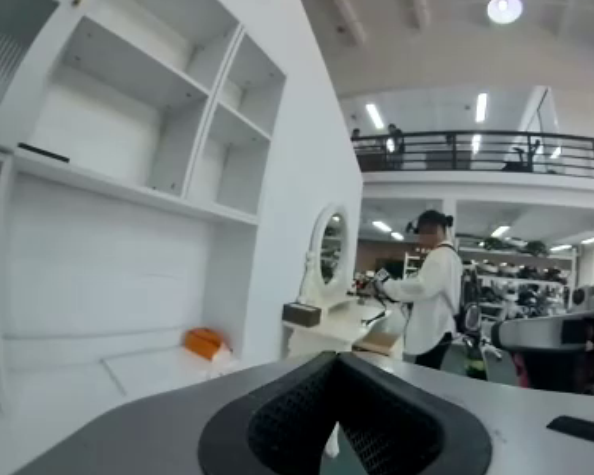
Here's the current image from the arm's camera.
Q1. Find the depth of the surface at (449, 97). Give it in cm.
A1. around 377.0 cm

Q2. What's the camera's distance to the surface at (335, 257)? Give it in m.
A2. around 2.060 m

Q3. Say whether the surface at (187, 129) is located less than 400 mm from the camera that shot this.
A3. no

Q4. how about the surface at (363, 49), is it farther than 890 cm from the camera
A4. no

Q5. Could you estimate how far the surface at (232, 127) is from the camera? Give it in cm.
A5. around 80.2 cm

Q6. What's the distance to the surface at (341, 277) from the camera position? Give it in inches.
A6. around 79.2 in

